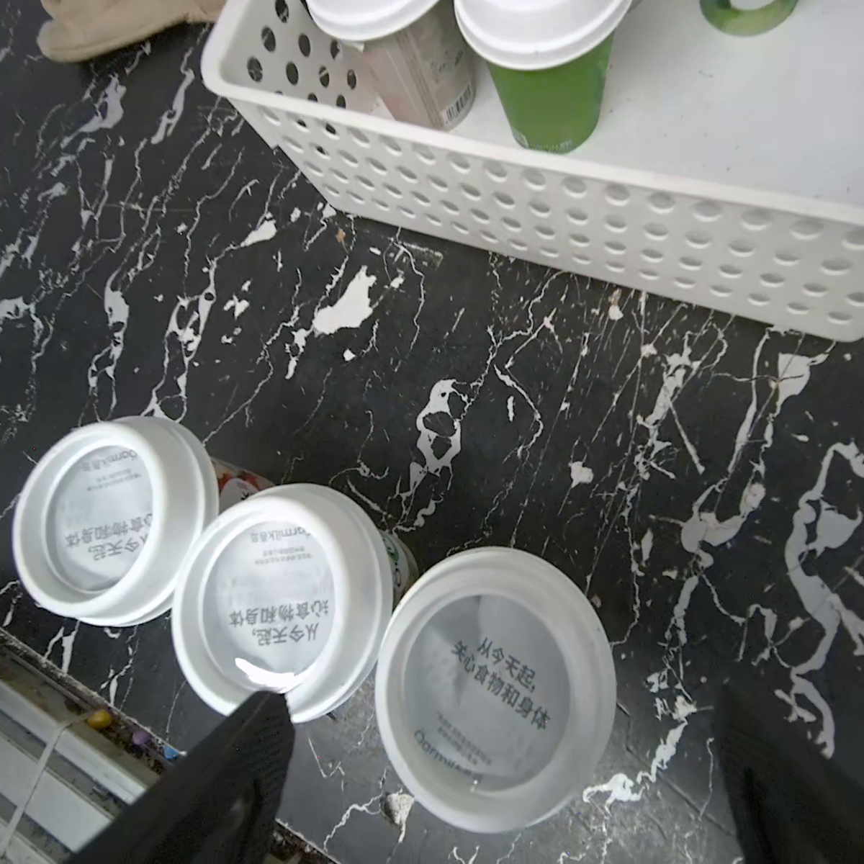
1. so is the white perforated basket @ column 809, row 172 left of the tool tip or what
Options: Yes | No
No
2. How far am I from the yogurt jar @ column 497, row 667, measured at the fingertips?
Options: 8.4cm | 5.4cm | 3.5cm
5.4cm
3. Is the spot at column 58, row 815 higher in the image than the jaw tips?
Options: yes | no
no
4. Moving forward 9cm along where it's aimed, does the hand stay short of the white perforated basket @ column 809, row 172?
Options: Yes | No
Yes
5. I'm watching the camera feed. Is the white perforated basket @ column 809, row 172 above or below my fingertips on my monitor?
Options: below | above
above
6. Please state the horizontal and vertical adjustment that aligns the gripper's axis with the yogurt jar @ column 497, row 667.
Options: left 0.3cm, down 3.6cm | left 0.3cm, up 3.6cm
left 0.3cm, down 3.6cm
